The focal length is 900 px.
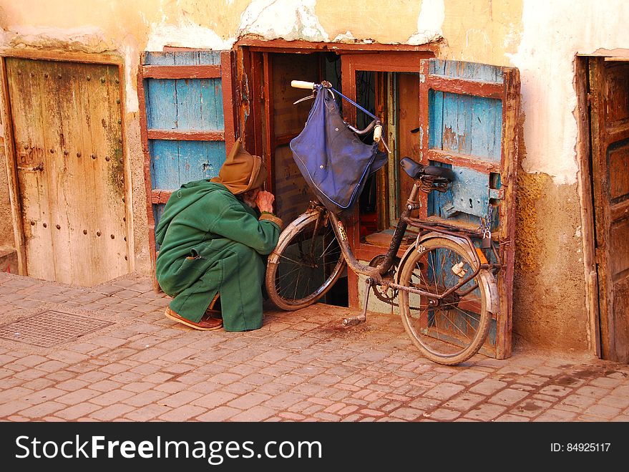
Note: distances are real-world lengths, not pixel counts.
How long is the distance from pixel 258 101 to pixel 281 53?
467 mm

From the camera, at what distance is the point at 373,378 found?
19.5 ft

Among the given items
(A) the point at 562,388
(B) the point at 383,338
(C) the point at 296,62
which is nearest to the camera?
(A) the point at 562,388

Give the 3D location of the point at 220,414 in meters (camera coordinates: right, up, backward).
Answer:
(-0.56, -1.07, -5.41)

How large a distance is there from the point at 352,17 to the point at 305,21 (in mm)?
420

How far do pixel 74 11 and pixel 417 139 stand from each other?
11.2 feet

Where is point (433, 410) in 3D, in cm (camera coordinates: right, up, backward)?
(71, -104, -542)

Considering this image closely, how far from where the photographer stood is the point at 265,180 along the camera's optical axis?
7438 mm

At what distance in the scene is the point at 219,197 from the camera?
6774 mm

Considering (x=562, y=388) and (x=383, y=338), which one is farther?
(x=383, y=338)

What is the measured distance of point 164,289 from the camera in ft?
23.1

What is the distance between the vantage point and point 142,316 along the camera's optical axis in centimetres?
737

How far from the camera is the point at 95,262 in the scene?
9.04 m

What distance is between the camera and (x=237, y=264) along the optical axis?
6.83 meters

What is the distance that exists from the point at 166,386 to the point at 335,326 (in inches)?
64.3

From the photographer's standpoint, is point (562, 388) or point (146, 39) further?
point (146, 39)

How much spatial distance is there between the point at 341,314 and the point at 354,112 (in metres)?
1.62

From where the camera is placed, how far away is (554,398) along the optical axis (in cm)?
554

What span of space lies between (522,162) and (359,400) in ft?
6.56

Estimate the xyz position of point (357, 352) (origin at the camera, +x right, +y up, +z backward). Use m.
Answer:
(0.31, -0.83, -6.45)

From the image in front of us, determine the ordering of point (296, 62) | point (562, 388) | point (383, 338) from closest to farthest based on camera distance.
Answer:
1. point (562, 388)
2. point (383, 338)
3. point (296, 62)

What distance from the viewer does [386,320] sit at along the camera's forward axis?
7160mm
